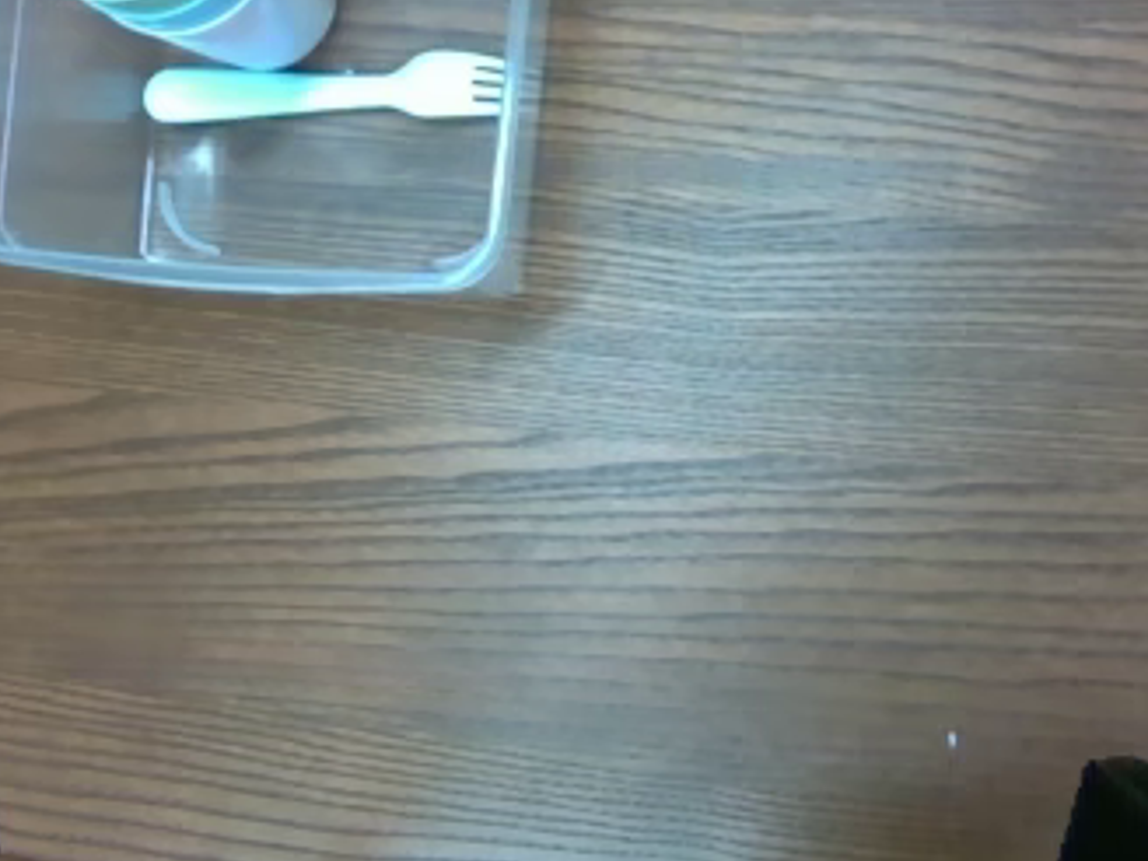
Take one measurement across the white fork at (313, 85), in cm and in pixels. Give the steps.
True size ~ 14.6 cm
Opposite edges: (144, 88), (505, 83)
Apparent size = sqrt((505 - 144)**2 + (88 - 83)**2) = 361 px
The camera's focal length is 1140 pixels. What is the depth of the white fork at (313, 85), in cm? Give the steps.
Depth = focal length * true size / apparent size = 1140 * 14.6 / 361 = 46.1 cm
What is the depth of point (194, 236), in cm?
46.0
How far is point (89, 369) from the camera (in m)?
0.467
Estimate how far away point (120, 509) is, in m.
0.462
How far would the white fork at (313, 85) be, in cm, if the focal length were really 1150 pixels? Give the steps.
Depth = focal length * true size / apparent size = 1150 * 14.6 / 361 = 46.5 cm
